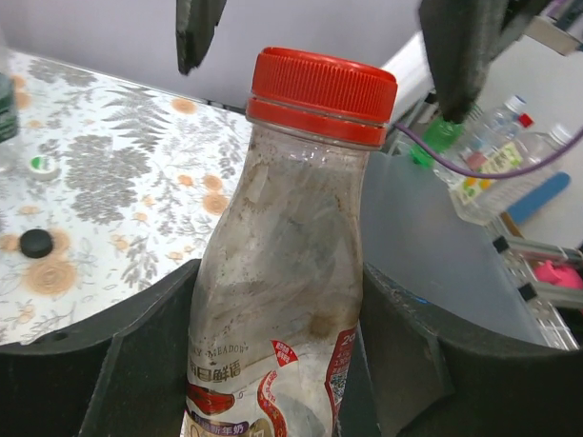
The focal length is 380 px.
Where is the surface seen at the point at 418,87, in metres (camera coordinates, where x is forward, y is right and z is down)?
(0.435, 0.147, -0.152)

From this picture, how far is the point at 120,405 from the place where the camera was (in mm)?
73

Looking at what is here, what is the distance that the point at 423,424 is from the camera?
7.7cm

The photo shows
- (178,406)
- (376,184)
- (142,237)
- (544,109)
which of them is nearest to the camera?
(178,406)

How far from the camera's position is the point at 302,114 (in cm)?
9.2

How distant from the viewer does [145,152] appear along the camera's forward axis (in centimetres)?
52.5

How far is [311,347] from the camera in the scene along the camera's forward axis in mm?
113

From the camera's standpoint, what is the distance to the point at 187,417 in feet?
0.391

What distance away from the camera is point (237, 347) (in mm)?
107

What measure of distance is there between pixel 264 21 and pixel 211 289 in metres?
0.626

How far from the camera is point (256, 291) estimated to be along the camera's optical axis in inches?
4.10

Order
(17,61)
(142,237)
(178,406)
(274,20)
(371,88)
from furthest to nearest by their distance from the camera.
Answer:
(274,20)
(17,61)
(142,237)
(178,406)
(371,88)

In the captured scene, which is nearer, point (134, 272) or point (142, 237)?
point (134, 272)

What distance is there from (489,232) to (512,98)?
0.874 feet

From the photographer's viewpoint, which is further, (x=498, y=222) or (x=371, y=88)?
(x=498, y=222)

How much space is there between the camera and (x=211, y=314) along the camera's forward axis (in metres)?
0.106

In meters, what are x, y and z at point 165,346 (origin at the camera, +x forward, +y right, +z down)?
(0.100, -0.034, 0.035)

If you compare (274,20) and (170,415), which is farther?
(274,20)

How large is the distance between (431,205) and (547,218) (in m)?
1.635

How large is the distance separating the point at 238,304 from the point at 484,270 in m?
0.695

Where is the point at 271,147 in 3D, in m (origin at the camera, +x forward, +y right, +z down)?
(0.100, -0.005, -0.019)

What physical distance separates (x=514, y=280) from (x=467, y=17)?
73.6 cm

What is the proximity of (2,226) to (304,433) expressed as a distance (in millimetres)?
407
